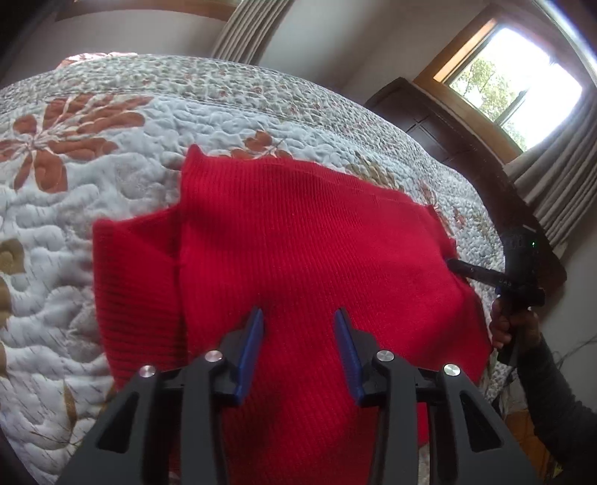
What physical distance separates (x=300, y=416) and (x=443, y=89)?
2.009m

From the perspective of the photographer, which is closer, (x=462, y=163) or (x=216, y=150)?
(x=216, y=150)

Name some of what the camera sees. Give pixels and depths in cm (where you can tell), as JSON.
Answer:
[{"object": "quilted bedspread", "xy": [93, 157]}, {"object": "red ribbed knit garment", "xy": [305, 239], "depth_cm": 16.5}, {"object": "dark wooden cabinet", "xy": [447, 123], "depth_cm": 110.9}]

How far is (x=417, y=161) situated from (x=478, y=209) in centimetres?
41.1

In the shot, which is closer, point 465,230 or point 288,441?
point 288,441

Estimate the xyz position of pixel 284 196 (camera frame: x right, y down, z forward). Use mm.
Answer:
(-11, -46, 178)

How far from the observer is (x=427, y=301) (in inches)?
7.75

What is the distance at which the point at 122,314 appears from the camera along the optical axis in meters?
0.073

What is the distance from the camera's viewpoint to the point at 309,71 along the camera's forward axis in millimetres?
1513

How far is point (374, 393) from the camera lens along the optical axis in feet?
0.200

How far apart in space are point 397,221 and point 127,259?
0.870ft

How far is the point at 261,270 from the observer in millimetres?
135

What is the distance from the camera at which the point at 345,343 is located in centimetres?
9.0

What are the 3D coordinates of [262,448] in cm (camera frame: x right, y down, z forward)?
(-1.7, 9.2, 7.9)

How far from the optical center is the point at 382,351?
0.246 feet

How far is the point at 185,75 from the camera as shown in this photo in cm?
20.5

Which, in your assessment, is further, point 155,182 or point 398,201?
point 398,201

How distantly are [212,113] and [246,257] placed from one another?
17.6 centimetres
